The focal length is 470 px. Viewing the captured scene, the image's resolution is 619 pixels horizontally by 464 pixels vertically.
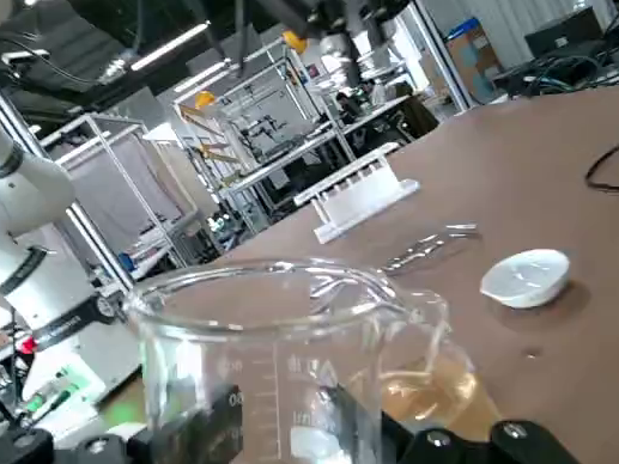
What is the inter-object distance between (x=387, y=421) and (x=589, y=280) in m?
0.301

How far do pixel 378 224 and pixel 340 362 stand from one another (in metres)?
0.702

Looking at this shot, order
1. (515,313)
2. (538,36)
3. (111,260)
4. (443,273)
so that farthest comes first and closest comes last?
(111,260)
(538,36)
(443,273)
(515,313)

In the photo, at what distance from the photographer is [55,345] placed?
28.22 inches

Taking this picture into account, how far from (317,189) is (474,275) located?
47.1cm

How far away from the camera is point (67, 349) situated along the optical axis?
2.351ft

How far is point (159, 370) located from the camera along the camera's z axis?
12.0cm

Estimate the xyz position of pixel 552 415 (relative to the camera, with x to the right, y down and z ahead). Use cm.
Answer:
(14.1, 10.6, 26.8)

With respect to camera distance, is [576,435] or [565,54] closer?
[576,435]

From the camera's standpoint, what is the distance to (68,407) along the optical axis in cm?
71.2

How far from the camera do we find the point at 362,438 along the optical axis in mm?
124

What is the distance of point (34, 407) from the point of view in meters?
0.686

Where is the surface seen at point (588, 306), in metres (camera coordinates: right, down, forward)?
(0.202, 0.054, 0.333)

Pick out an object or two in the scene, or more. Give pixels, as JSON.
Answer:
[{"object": "small empty beaker", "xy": [273, 365]}]

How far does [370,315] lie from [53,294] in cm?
72.3

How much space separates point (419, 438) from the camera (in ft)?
0.373

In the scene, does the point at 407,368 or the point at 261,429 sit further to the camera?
the point at 407,368

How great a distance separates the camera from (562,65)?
0.975m
